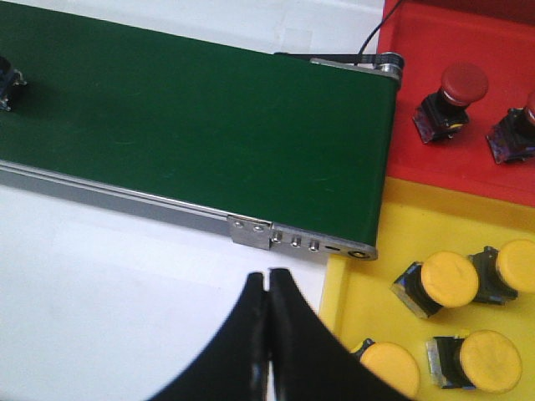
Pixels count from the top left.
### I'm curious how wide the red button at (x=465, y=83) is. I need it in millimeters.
36 mm

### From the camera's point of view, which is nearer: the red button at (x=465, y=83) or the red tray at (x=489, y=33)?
The red button

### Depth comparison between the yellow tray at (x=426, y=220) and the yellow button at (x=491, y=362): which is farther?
The yellow tray

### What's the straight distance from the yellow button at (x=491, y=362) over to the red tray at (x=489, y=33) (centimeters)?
35.5 cm

